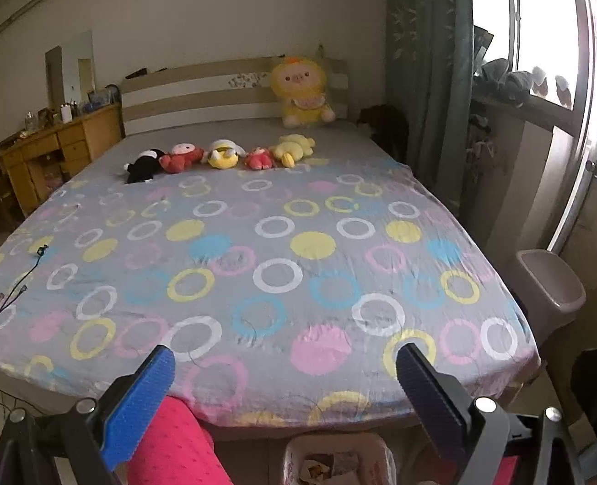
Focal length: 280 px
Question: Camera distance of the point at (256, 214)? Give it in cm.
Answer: 81.0

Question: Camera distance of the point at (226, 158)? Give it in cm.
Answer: 109.2

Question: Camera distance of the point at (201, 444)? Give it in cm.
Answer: 28.9

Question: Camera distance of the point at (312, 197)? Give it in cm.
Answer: 90.4

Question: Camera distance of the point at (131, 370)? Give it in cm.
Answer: 37.7

